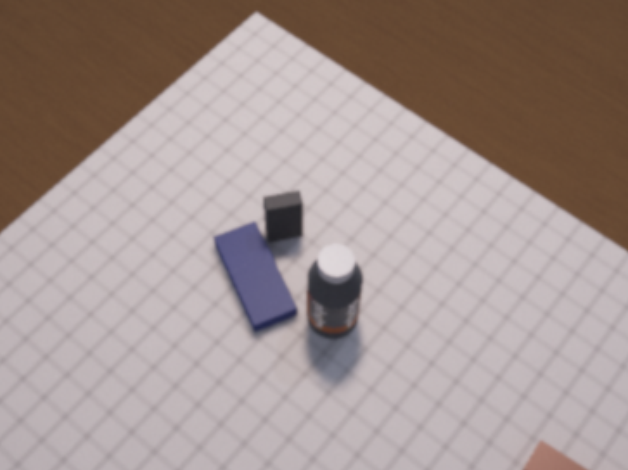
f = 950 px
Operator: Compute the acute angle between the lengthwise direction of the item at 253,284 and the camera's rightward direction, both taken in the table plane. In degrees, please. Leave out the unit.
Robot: 66
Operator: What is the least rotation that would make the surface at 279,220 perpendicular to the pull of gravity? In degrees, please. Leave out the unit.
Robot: 90
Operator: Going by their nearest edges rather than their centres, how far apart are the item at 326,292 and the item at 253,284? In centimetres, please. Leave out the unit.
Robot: 0.8
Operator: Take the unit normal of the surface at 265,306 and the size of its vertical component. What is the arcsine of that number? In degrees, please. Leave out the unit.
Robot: 90
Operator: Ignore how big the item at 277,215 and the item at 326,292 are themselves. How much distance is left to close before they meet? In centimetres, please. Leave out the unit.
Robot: 6.3
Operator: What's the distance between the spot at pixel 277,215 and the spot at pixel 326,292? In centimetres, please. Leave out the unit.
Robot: 11.0
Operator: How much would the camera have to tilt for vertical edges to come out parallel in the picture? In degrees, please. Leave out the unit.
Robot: 61
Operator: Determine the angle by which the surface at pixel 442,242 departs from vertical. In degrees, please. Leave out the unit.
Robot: 90
